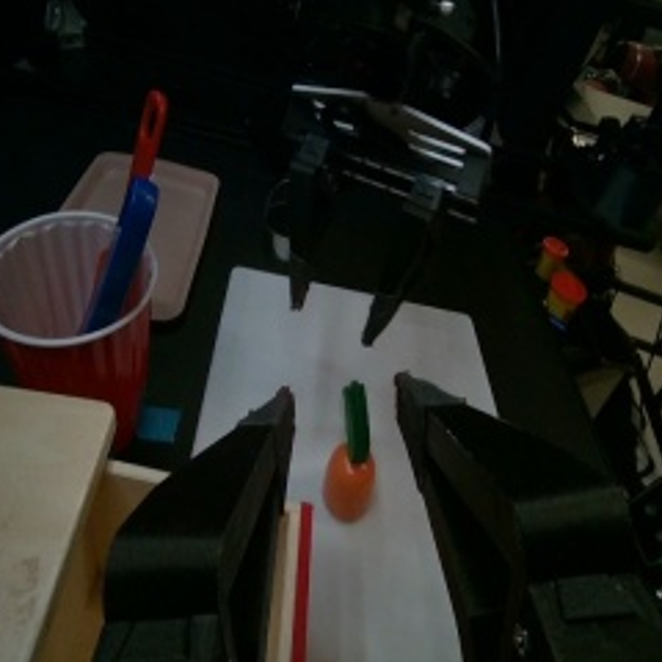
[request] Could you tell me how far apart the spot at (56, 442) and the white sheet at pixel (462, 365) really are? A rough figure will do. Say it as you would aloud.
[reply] three hundred seventy-three millimetres
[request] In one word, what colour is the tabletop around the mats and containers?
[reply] Black
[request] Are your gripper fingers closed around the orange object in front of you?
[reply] No, they're open.
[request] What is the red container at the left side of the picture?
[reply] A plastic cup
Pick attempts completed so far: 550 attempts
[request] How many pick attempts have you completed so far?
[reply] 550 attempts
